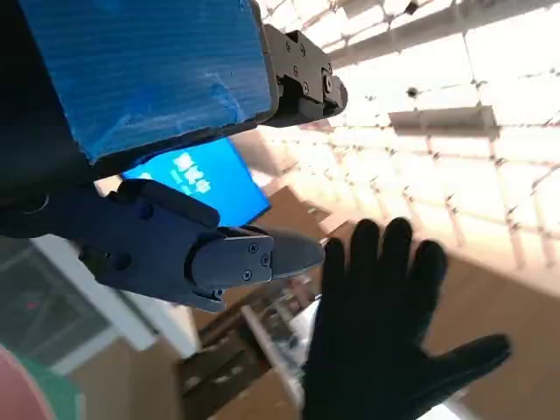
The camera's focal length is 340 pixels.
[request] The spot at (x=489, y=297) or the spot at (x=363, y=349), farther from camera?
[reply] the spot at (x=489, y=297)
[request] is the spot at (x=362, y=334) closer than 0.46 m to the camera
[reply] yes
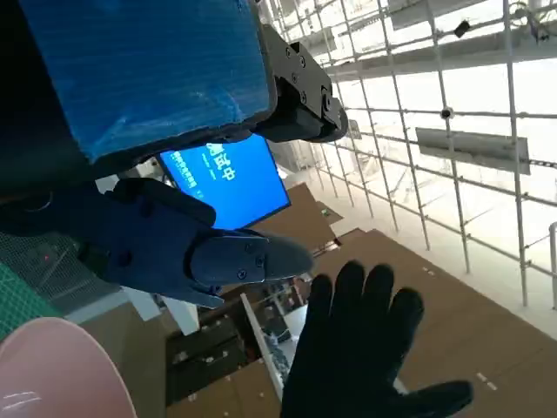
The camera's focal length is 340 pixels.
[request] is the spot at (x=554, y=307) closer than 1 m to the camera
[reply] no
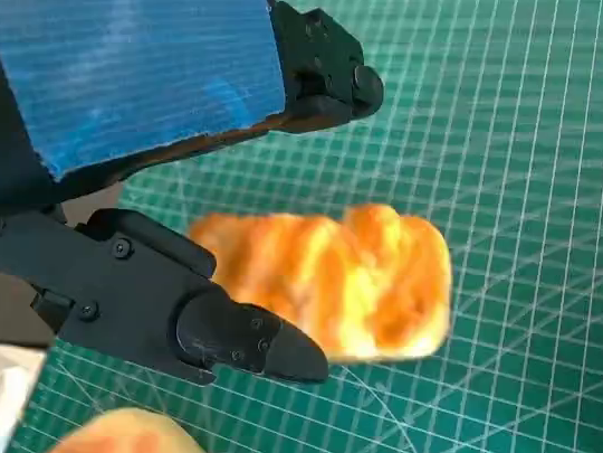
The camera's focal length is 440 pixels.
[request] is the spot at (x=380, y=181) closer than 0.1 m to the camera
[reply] no
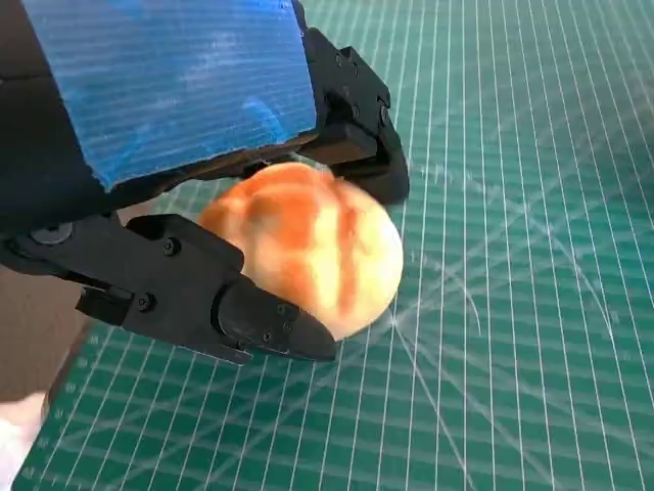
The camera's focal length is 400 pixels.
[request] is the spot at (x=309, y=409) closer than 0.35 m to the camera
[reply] yes
